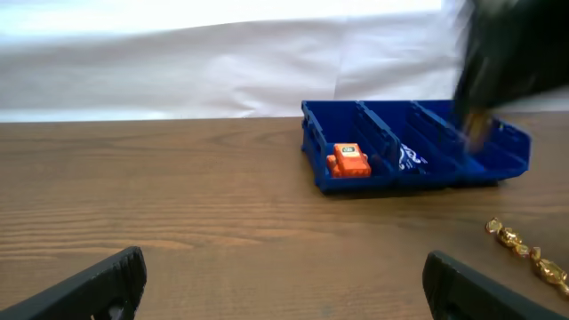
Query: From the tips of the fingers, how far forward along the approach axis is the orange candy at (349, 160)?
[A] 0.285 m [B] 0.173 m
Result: A
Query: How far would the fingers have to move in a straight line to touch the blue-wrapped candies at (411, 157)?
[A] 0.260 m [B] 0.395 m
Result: B
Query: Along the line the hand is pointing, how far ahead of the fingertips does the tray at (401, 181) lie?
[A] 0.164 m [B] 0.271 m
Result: B
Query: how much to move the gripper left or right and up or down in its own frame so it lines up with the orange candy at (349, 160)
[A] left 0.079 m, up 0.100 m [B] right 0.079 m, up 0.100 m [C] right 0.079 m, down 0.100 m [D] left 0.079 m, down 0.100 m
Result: C
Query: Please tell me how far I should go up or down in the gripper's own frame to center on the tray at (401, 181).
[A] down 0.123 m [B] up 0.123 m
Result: A
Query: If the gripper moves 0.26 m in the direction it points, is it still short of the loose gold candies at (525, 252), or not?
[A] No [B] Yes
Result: A
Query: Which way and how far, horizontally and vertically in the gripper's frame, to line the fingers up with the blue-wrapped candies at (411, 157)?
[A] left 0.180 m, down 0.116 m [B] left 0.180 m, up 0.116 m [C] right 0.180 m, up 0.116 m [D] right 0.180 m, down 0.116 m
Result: D
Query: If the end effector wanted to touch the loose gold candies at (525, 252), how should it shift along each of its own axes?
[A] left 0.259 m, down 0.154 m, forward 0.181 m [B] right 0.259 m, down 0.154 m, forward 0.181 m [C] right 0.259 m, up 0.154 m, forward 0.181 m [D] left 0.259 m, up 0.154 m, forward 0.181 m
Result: B
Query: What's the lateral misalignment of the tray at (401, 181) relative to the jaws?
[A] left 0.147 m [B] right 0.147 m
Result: B
